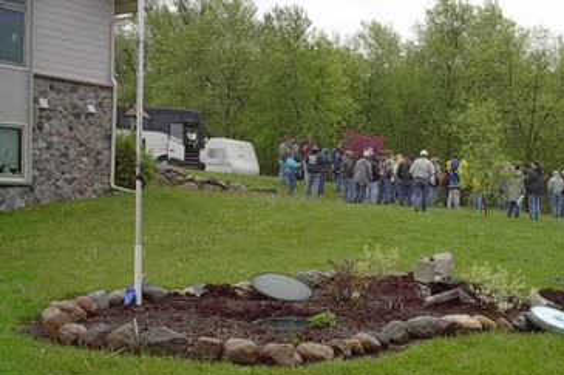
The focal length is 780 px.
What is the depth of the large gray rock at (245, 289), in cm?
850.8
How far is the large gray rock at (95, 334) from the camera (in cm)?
656.6
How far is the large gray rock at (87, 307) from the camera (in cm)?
759.8
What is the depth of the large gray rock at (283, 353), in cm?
623.8
